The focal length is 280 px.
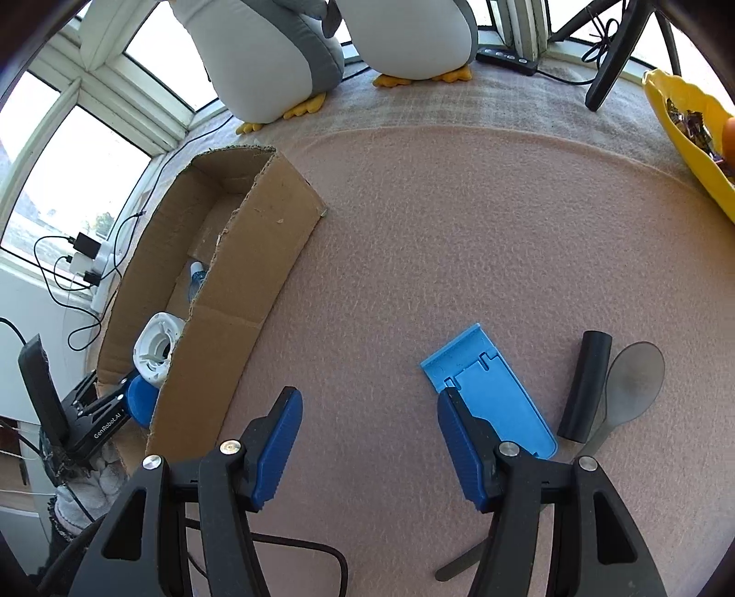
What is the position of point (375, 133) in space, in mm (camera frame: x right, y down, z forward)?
(6, -155, 201)

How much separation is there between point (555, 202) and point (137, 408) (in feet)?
1.07

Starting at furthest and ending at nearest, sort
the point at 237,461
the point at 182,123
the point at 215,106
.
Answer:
the point at 182,123 > the point at 215,106 > the point at 237,461

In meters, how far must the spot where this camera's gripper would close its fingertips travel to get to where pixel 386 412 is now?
0.02

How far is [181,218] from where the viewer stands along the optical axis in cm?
23.4

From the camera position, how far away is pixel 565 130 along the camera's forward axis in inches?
5.58

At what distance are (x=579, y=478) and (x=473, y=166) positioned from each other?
7.18 inches

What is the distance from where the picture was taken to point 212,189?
0.25 metres

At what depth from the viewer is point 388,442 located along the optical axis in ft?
0.45

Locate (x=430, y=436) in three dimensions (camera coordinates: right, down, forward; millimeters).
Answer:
(31, 59, 131)

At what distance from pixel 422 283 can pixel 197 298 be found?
122 millimetres

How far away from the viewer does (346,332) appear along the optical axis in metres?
0.16

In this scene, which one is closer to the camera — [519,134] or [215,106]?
[519,134]

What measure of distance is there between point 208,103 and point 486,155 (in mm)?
613

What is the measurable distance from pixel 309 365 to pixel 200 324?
0.227 feet

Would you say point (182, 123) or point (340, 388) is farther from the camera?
point (182, 123)

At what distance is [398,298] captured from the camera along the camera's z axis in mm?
157

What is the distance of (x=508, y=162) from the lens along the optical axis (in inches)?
6.01

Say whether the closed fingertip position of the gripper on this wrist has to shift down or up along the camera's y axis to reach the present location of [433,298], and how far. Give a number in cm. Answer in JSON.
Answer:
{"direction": "up", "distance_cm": 4.8}

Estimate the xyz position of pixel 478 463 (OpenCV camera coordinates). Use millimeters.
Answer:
(31, 40, 68)

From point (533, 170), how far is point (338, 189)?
0.463ft

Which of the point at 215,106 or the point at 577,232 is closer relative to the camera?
the point at 577,232

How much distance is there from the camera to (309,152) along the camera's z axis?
22.7 cm

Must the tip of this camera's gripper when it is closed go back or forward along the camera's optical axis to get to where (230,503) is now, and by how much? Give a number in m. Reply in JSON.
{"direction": "back", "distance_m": 0.078}

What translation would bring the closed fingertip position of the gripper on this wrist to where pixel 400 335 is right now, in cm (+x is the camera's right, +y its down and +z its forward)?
(1.6, -2.7, 2.2)

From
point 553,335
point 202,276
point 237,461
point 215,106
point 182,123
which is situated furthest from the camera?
point 182,123

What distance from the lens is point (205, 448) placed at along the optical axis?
16.9 centimetres
